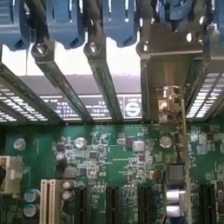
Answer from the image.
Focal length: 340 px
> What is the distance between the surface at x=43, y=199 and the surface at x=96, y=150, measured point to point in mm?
46
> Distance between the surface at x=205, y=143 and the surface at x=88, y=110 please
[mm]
84
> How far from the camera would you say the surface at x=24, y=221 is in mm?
226
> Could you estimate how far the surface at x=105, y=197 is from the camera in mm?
227
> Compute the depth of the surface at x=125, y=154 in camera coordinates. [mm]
234
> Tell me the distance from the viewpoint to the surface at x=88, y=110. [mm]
212
